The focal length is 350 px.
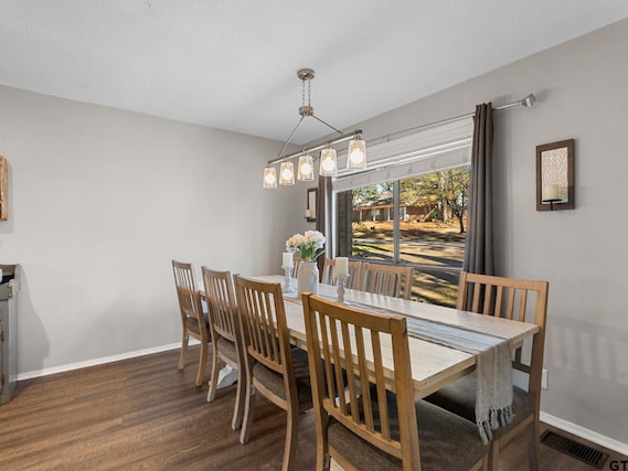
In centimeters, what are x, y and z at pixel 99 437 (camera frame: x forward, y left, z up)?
(210, 130, -123)

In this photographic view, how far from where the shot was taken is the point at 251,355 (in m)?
2.08

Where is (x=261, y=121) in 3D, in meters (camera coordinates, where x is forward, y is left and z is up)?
(3.76, 0.58, 1.23)

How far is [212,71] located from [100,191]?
1.64 meters

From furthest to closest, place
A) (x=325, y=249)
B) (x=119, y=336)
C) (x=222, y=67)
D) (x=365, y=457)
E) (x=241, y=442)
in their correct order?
(x=325, y=249) > (x=119, y=336) > (x=222, y=67) > (x=241, y=442) > (x=365, y=457)

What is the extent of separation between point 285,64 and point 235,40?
426 mm

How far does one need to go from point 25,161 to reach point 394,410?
3.44 meters

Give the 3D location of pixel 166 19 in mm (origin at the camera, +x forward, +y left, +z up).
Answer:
(2003, 856, 1251)

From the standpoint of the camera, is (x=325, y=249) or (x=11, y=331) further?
(x=325, y=249)

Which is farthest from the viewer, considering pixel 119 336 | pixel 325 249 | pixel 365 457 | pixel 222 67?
pixel 325 249

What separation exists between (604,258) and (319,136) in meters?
3.11

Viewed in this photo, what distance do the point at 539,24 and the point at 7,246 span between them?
13.7ft

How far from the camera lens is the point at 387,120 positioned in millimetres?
3434

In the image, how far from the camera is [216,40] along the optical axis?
2.21 m

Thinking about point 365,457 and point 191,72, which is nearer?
point 365,457

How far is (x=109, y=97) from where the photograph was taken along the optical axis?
311 centimetres

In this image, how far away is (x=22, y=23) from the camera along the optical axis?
2045 mm

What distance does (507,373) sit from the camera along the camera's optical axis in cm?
146

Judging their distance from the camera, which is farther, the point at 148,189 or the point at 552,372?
the point at 148,189

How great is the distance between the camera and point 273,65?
254cm

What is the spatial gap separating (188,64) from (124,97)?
99cm

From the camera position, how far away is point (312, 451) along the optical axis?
1970 mm

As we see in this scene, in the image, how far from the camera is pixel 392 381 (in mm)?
1257
